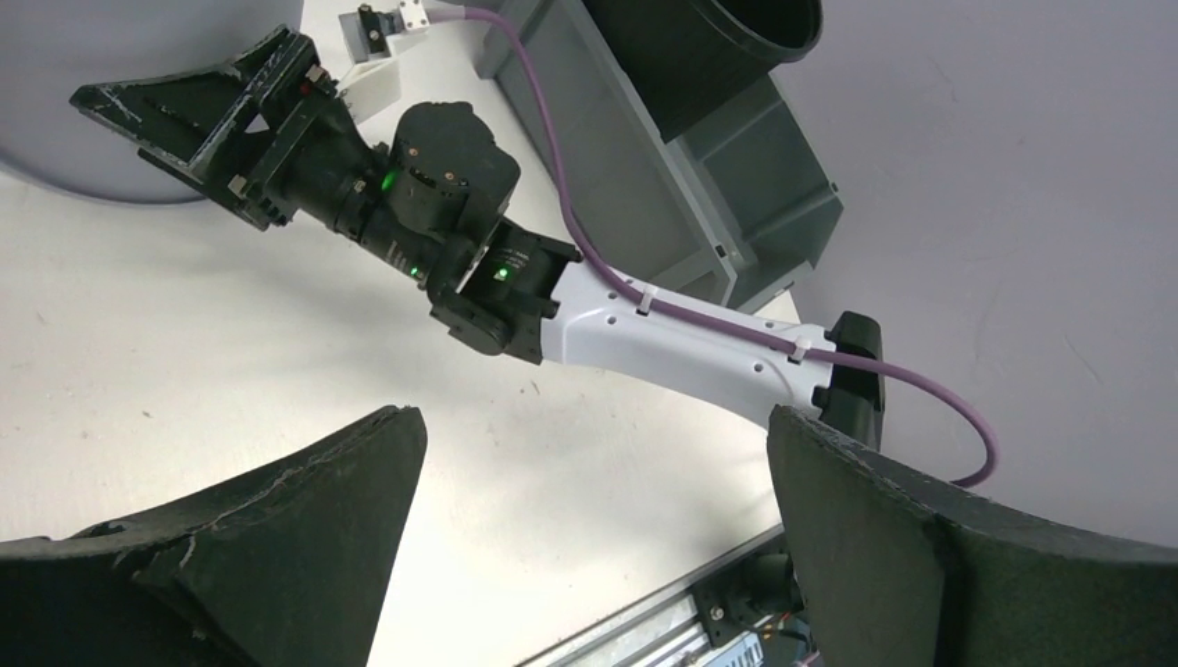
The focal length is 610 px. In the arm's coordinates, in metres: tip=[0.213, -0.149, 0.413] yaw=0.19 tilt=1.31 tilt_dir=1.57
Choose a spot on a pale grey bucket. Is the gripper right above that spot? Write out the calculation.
Pale grey bucket: pixel (75, 42)
Going straight down, the gripper lands at: (292, 520)
Error right in the image ~ -0.172 m
Error up in the image ~ 0.219 m
Image right, in the arm's axes = (cos(yaw), sin(yaw)) = (cos(0.19), sin(0.19)) = (0.982, 0.189)
Image up, in the arm's axes = (-sin(yaw), cos(yaw)) = (-0.189, 0.982)
Move = error right * image right + error up * image up = -0.172 * (0.982, 0.189) + 0.219 * (-0.189, 0.982) = (-0.210, 0.183) m
Target = tip + move = (0.213, -0.149) + (-0.210, 0.183) = (0.003, 0.034) m
Distance to move = sqrt((-0.210)**2 + 0.183**2) = 0.279 m
Lined up (within 0.02 m)? 0.279 >= 0.02, so no
